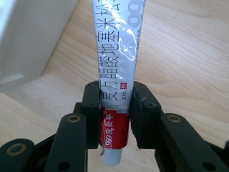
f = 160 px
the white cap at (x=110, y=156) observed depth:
0.11 m
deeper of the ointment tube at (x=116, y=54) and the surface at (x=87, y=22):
the surface at (x=87, y=22)
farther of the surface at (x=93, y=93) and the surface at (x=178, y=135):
the surface at (x=93, y=93)
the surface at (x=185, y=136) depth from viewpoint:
0.06 m
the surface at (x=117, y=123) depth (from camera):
0.10 m
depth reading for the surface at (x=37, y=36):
0.15 m
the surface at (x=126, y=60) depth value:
0.09 m
